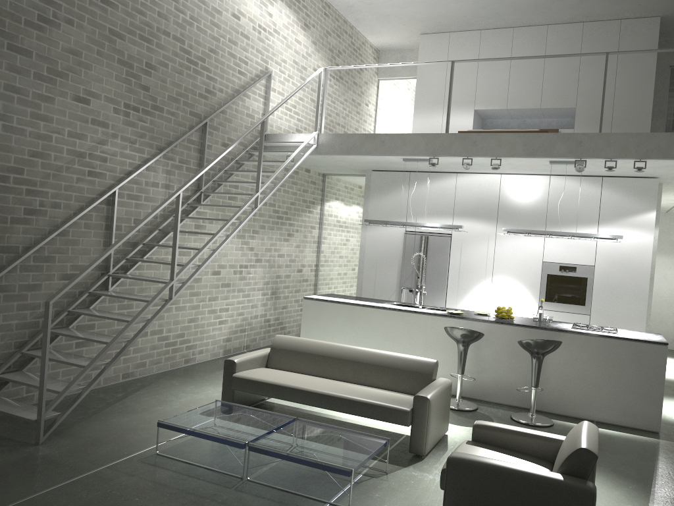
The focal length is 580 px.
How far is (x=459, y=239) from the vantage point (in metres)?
9.06

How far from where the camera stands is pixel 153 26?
6549 mm

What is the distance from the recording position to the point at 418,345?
7341 mm

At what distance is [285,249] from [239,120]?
2.39 m

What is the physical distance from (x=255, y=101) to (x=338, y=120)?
293 cm

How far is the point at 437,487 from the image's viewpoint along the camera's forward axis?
14.3 feet

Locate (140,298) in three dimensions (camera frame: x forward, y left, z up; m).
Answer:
(5.71, 1.92, -0.45)

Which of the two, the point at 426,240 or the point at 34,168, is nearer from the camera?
the point at 34,168

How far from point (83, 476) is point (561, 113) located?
392 inches

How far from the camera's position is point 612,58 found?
33.3 ft

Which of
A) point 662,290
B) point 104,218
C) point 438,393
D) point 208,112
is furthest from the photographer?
point 662,290

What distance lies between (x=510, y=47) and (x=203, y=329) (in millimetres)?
7599

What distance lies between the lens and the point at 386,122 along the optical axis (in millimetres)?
12768

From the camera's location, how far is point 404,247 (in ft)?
30.8

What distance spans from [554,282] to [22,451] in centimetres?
695

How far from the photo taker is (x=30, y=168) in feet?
17.4

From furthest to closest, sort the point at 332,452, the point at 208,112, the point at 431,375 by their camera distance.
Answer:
the point at 208,112, the point at 431,375, the point at 332,452

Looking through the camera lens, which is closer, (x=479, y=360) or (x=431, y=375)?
(x=431, y=375)

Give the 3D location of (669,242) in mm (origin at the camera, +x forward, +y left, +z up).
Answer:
(12860, -7316, 239)

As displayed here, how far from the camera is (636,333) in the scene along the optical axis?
6.83 metres

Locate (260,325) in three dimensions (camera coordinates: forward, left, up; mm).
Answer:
(9171, 1205, -1143)

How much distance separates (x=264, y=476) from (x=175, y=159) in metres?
4.16

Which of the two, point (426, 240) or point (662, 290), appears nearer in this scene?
point (426, 240)
